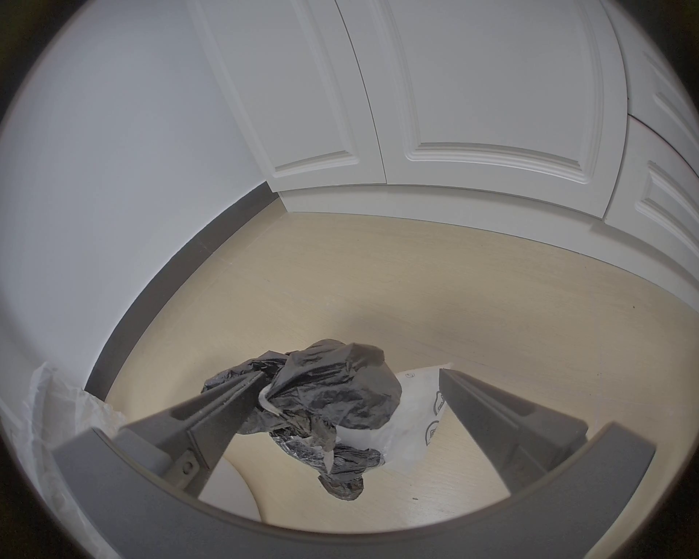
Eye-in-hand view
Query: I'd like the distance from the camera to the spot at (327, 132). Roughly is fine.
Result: Approximately 32 cm.
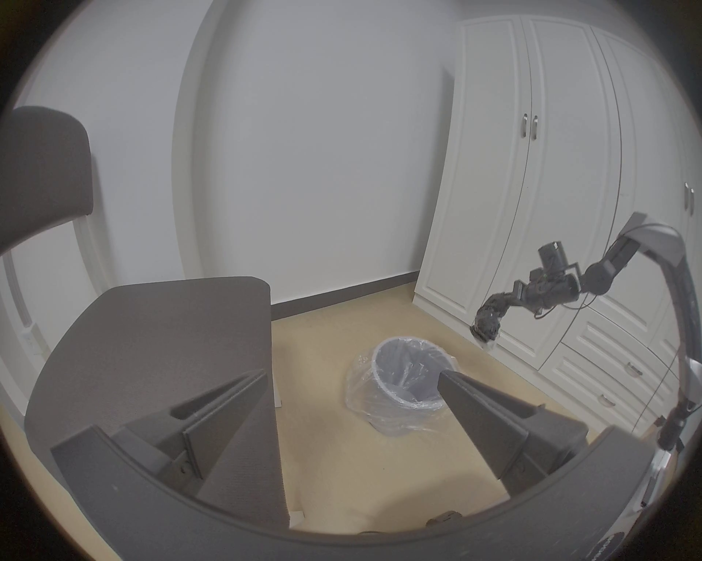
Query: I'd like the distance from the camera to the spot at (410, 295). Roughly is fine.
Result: Approximately 129 cm.
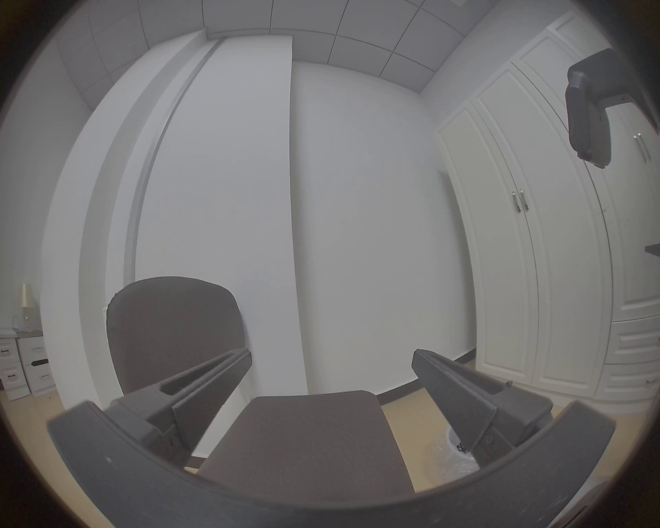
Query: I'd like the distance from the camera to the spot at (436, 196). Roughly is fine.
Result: Approximately 120 cm.
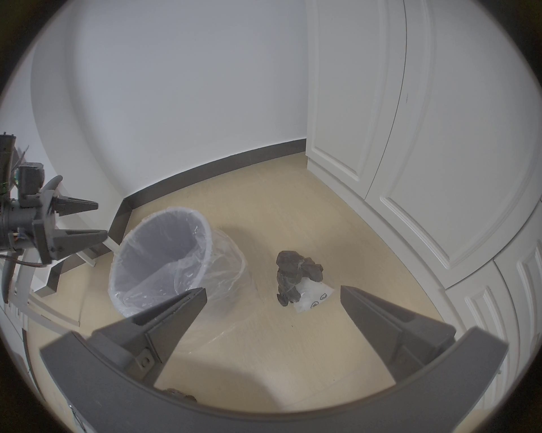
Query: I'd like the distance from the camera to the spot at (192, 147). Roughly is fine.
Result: Approximately 65 cm.
